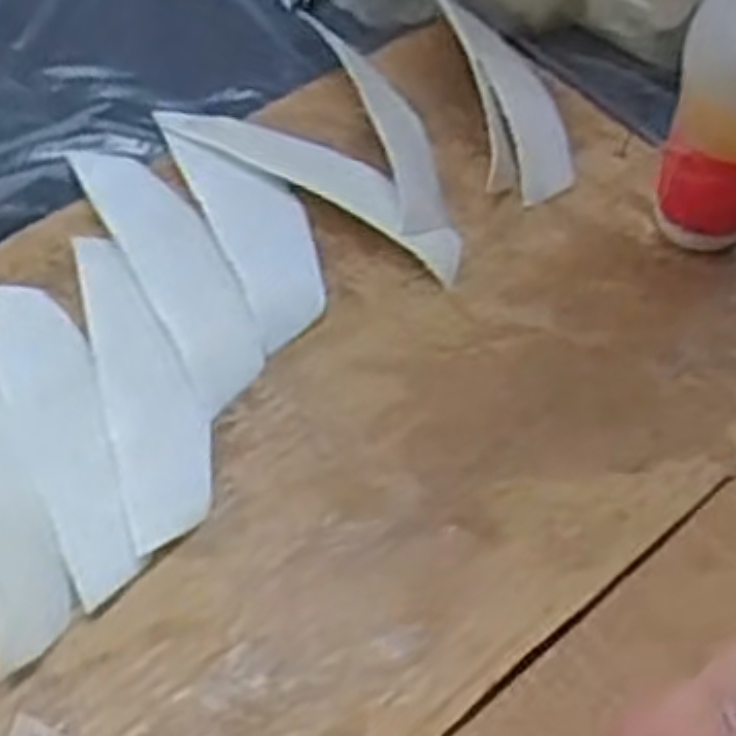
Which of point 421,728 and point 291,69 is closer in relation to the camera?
point 421,728

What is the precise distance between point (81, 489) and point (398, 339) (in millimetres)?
154

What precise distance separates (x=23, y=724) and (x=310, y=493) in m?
0.134

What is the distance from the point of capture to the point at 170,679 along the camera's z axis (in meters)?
0.430

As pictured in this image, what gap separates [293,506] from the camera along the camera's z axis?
47.6cm

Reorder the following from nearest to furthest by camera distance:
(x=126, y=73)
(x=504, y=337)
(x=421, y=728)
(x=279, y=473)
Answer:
(x=421, y=728) → (x=279, y=473) → (x=504, y=337) → (x=126, y=73)

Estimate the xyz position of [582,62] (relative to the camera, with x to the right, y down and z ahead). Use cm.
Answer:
(11.9, -16.9, 67.5)

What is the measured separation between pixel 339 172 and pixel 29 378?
7.23 inches

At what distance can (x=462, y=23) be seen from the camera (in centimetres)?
66.7

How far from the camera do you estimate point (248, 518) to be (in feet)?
1.547

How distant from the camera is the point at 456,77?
650 mm

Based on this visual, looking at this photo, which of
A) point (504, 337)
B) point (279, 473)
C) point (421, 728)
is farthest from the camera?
point (504, 337)

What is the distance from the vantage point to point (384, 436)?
0.499 m

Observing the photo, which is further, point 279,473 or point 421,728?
point 279,473

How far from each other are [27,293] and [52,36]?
182 mm

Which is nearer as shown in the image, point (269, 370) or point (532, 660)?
point (532, 660)

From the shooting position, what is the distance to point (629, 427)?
50.9 cm

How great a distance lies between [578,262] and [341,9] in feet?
0.723

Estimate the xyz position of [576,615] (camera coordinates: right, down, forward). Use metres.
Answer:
(0.076, 0.091, 0.453)

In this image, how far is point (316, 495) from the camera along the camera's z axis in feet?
1.575

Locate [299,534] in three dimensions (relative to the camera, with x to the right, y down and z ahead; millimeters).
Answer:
(-26, 64, 469)

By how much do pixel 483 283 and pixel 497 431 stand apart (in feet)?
0.287

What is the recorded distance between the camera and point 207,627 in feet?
1.451
